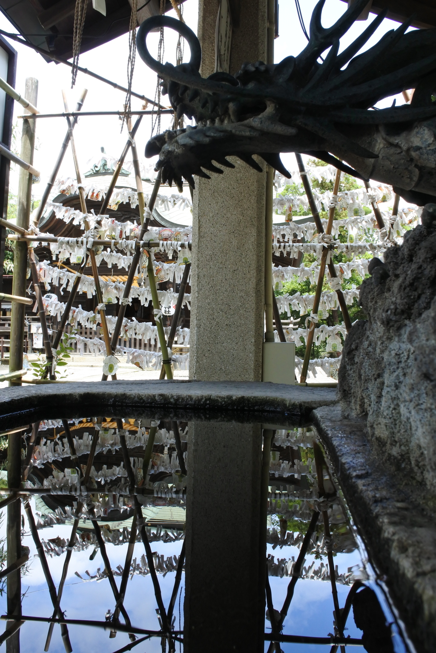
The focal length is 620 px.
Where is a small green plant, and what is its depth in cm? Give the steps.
Pixel: (59, 359)
Edge pixels: (36, 377), (74, 332)
Size in pixels = sqrt((74 - 36)^2 + (377 - 332)^2) = 59 px
True size ≈ 40.0 cm
Depth = focal length * true size / size in pixels = 620 * 40.0 / 59 = 420.3 cm
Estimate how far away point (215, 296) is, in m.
3.46
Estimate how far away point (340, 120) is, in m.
1.86
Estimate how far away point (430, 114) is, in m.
1.79
